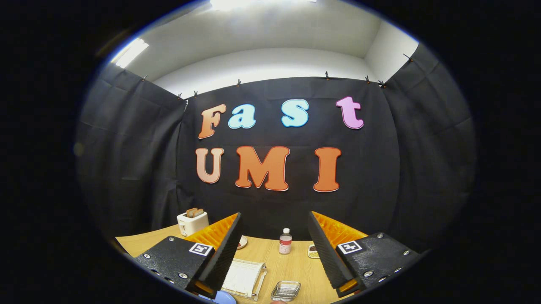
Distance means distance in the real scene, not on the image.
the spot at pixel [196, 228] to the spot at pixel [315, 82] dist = 134.6 centimeters
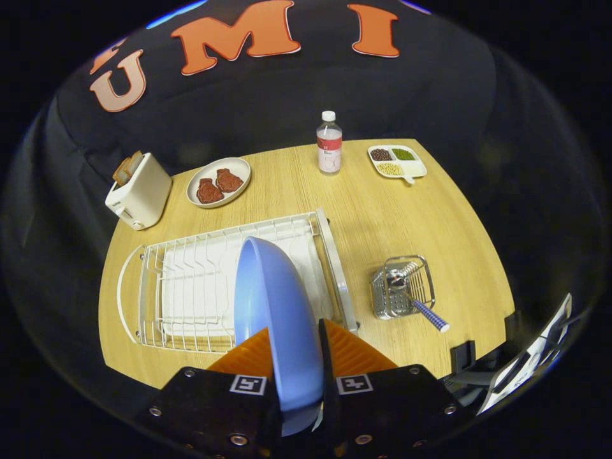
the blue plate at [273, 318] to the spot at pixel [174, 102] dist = 72.0 centimeters
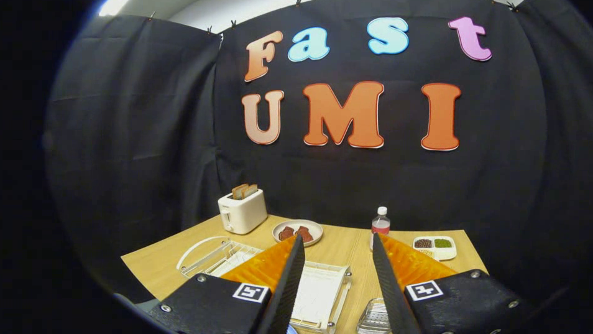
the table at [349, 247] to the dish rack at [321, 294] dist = 25.6 centimeters
